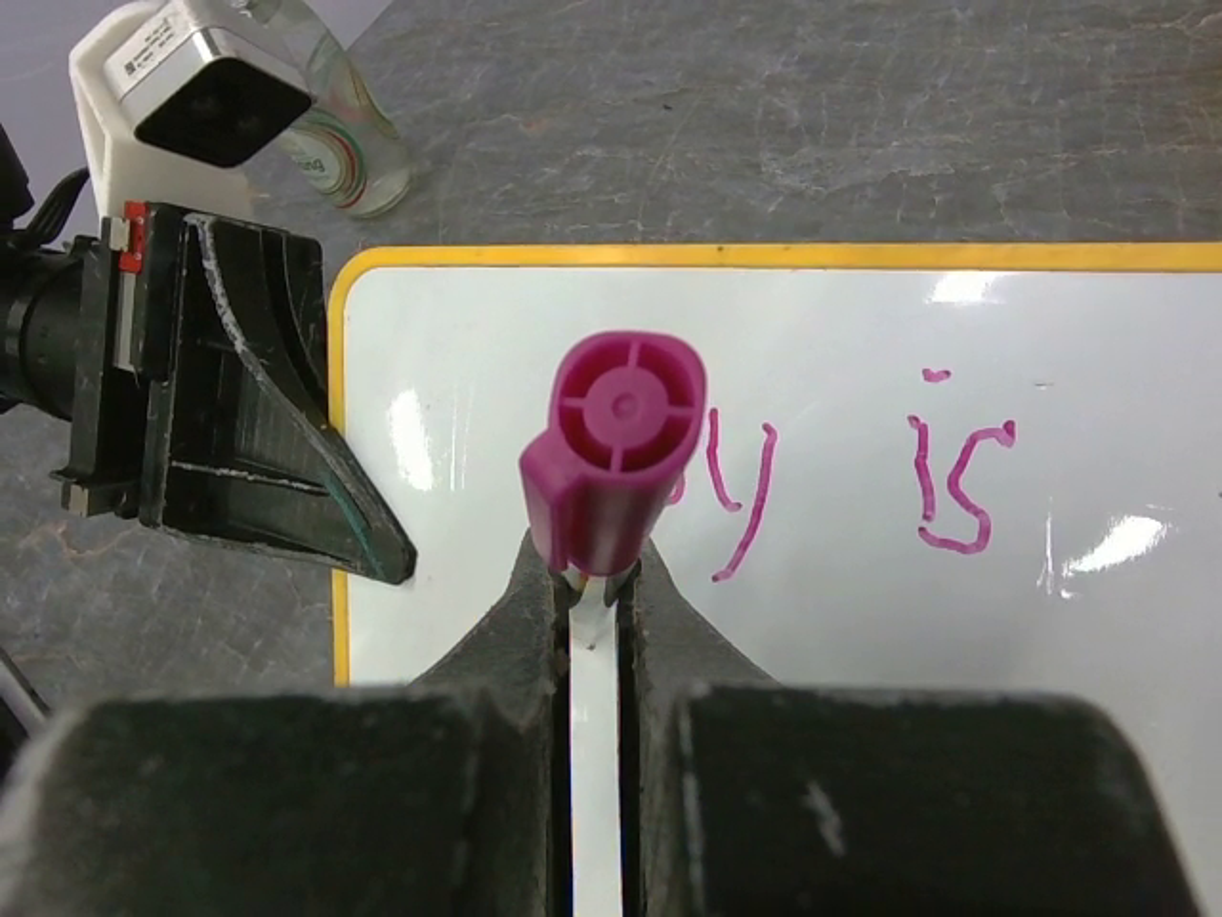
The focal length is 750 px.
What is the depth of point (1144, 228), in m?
0.313
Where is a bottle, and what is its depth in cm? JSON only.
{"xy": [346, 144], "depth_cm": 45.1}
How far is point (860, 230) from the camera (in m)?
0.361
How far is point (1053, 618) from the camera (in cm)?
16.3
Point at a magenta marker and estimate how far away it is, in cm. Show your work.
Location: (604, 467)
Edges: (549, 425), (677, 480)
Size in the image = sqrt((677 - 549)^2 + (480 - 425)^2) = 139 px
True size ≈ 1.2 cm
Depth = focal length * true size / size in the image = 750 * 1.2 / 139 = 6.5 cm
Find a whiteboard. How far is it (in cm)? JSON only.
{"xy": [982, 447], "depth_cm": 16.5}
